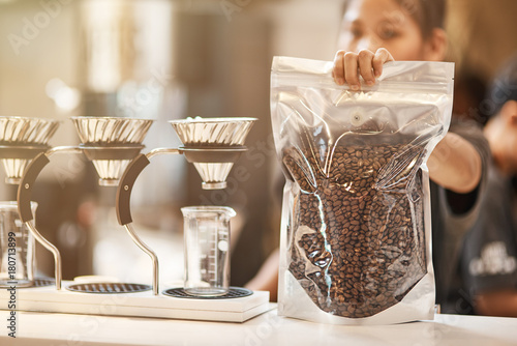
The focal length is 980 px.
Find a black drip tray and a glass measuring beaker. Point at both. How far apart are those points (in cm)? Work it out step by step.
Black drip tray: at (229, 295), depth ≈ 132.4 cm
Glass measuring beaker: at (207, 250), depth ≈ 133.1 cm
Offset in the image plane ≈ 6.8 cm
Depth offset = 133.1 − 132.4 = 0.7 cm
Distance = √(offset in the image plane² + depth offset²) = √(6.8² + 0.7²) = 6.8 cm
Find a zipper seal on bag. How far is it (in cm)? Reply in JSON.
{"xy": [364, 88], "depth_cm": 126.1}
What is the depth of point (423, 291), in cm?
127.5
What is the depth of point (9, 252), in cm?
138.1
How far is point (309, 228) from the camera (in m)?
1.276
